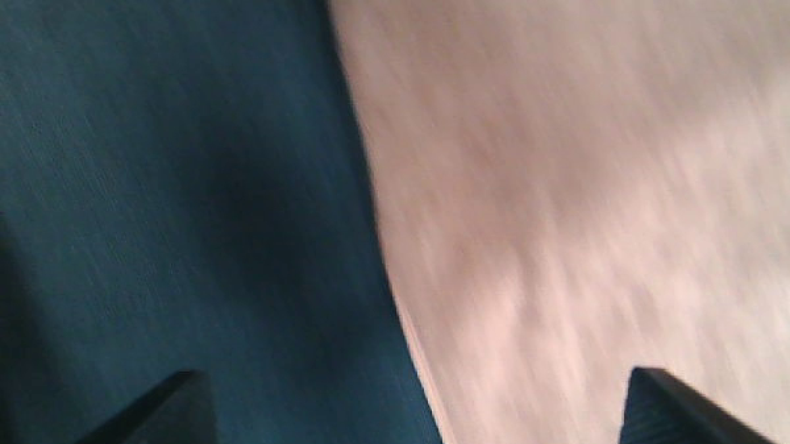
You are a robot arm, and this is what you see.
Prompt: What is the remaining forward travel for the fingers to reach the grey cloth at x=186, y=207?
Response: 0.115 metres.

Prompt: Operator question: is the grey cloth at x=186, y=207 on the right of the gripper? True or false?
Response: false

